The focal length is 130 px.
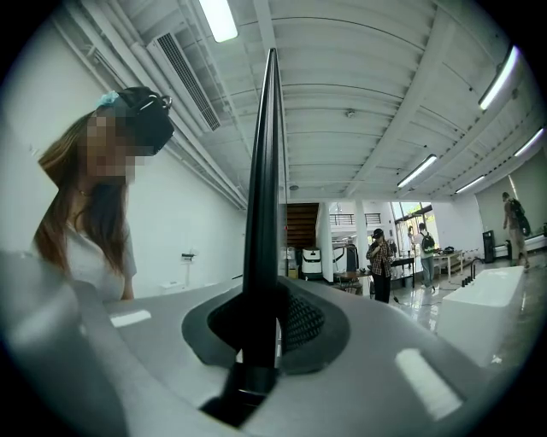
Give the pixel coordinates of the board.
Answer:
[265, 170]

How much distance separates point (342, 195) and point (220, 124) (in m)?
3.15

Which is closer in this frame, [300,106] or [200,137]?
[300,106]

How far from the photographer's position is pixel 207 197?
2426 mm

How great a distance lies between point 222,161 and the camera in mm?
2194

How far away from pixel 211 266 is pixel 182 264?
0.80 metres

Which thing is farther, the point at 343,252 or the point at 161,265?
the point at 343,252

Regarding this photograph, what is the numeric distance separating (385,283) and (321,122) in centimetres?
262.4

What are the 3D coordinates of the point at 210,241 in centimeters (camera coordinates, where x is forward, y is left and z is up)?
(244.6, 125.6, -55.4)

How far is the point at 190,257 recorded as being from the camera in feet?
5.95

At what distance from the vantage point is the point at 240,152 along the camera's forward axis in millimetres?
1984

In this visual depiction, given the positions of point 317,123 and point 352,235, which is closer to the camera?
point 317,123

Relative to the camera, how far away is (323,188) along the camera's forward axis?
10.162 ft

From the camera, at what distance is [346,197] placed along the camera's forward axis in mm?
3112

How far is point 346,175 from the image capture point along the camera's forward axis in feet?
8.25

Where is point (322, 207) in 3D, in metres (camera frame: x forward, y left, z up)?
(3.541, -1.424, 0.173)

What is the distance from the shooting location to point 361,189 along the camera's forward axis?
117.97 inches

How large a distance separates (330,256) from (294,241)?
63.50 inches
